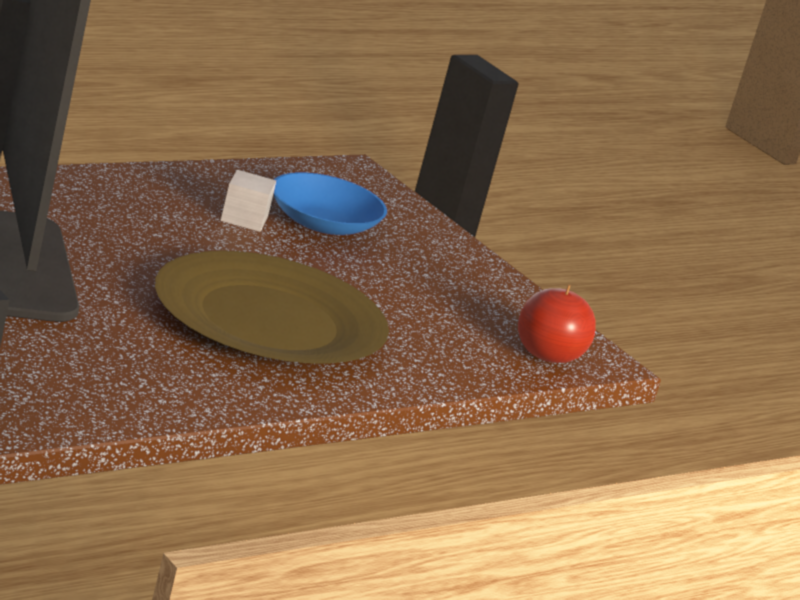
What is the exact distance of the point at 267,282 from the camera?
2.419m

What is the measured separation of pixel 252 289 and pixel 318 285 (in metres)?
0.072

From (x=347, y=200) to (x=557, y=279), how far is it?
1.851m

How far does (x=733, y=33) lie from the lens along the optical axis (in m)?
6.264

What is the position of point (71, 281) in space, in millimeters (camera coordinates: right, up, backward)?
(-317, 18, -2302)

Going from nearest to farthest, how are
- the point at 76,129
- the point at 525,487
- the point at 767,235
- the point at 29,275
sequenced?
the point at 29,275 → the point at 525,487 → the point at 76,129 → the point at 767,235

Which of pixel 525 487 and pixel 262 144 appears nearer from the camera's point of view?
pixel 525 487

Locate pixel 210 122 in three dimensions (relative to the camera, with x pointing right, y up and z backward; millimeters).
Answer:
(-378, 354, -4756)

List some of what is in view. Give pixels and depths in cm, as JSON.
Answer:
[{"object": "plate", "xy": [271, 307], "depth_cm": 237.4}, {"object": "cube", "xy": [248, 200], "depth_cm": 253.5}]

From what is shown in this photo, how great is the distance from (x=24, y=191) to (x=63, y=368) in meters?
0.174

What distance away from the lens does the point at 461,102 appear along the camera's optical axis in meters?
4.206

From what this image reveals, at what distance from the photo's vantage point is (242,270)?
2421 mm

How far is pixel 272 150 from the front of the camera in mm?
4701

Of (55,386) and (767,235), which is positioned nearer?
(55,386)

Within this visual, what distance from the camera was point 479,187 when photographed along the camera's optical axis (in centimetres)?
423.9

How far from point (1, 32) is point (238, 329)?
14.46 inches

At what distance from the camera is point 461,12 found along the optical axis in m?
5.839

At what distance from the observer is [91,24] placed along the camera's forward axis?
16.743 ft
